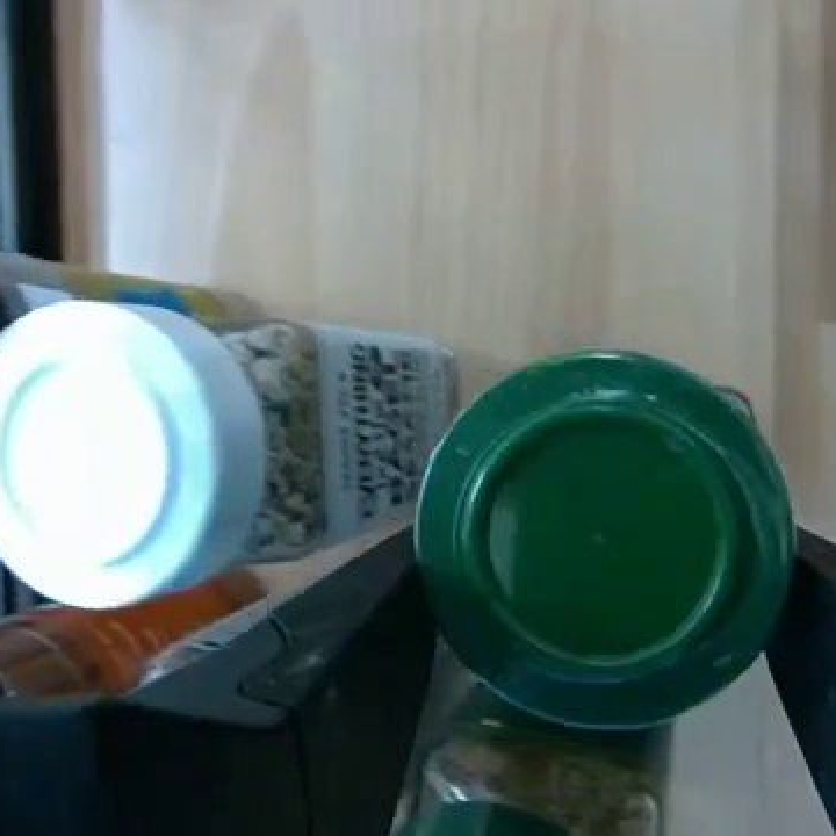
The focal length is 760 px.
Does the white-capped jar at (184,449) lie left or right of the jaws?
Left.
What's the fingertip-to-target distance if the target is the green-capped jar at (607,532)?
2.7 cm.
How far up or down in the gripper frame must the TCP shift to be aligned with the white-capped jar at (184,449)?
Up 1.7 cm.
